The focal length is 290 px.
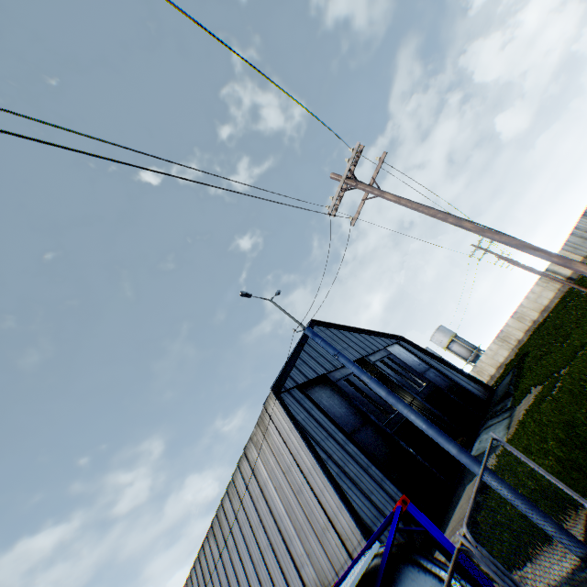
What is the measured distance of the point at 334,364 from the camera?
25125mm

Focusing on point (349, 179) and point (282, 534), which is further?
point (282, 534)

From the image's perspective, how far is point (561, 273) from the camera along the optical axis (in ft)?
141

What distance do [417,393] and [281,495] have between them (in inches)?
575

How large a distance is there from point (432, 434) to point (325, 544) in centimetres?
1139

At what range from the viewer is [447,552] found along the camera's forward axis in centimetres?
441

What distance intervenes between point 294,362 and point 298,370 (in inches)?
28.2

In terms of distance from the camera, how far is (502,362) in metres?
48.0

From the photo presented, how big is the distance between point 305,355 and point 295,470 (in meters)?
9.57

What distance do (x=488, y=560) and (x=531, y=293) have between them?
5349cm

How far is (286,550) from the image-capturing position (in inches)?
650

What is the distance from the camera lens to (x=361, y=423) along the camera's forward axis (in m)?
20.5

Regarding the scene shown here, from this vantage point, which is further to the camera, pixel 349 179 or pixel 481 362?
pixel 481 362

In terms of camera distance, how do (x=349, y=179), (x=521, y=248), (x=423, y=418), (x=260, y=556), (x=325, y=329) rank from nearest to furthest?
(x=521, y=248), (x=423, y=418), (x=349, y=179), (x=260, y=556), (x=325, y=329)

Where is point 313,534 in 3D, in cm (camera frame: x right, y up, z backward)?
(101, -1233, -1503)

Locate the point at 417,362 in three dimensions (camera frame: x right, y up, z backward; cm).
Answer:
(1352, -753, -3192)

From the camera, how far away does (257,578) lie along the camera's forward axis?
18.2m

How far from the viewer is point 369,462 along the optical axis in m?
16.9

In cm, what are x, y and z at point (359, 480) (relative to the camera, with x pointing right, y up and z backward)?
(348, -990, -1556)

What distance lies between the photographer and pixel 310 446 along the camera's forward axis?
53.7 ft

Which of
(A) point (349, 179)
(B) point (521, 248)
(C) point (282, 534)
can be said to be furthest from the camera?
(C) point (282, 534)

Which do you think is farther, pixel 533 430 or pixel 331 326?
pixel 331 326

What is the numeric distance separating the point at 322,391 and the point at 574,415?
14264 mm
